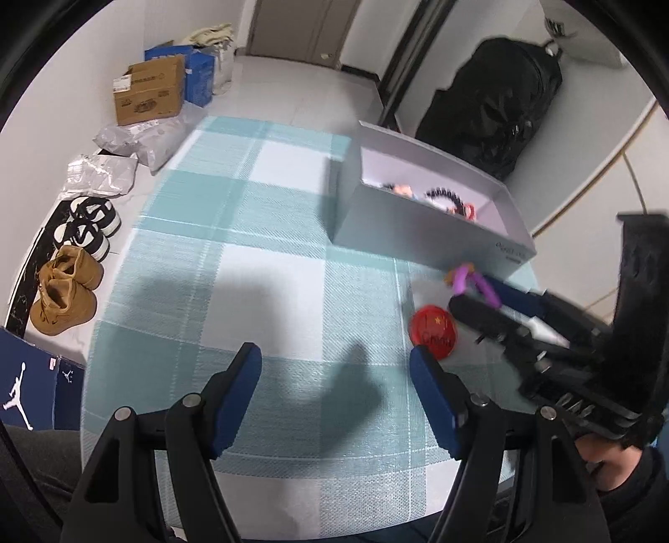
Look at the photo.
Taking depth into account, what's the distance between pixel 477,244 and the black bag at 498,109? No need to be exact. 38 centimeters
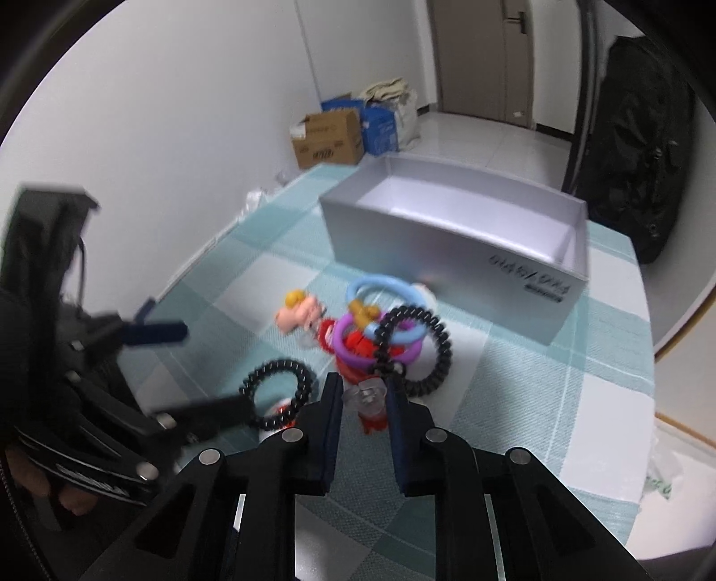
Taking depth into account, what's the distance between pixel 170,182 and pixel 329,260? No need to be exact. 89 centimeters
